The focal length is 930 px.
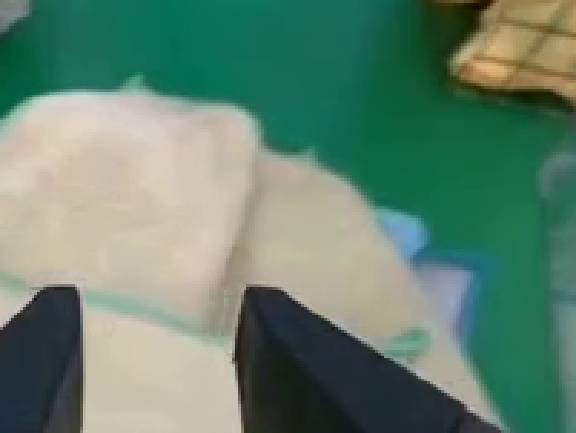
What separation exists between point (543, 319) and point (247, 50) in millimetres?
209

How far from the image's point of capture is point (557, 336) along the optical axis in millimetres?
471

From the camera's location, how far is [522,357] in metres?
0.456

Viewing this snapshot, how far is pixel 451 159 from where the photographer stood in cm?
53.4

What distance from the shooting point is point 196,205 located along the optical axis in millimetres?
382

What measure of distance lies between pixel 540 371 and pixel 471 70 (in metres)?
0.192

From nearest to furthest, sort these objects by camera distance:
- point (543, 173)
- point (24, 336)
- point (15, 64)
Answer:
point (24, 336) < point (15, 64) < point (543, 173)

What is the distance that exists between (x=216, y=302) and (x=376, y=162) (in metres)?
0.175

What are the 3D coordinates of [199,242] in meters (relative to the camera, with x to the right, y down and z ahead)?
(-0.036, 0.010, 0.371)

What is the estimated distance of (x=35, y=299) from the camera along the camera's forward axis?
98 mm

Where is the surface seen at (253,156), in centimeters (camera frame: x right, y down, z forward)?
(-1.6, -2.7, 41.8)

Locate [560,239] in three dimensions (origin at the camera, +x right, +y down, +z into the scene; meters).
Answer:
(0.132, 0.011, 0.516)

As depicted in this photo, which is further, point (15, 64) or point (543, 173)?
point (543, 173)

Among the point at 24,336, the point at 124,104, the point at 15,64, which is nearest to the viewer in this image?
the point at 24,336

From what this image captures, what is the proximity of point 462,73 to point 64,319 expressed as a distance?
50.4 centimetres

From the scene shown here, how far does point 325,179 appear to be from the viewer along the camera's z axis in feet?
1.426

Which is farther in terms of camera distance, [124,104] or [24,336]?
[124,104]

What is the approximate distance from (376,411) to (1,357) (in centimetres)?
3.2

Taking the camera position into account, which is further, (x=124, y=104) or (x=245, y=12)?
(x=245, y=12)

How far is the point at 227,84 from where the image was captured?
51.7 cm

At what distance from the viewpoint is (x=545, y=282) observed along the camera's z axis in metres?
0.492

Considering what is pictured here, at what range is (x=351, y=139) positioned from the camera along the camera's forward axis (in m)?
0.520

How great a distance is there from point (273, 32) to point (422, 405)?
497mm
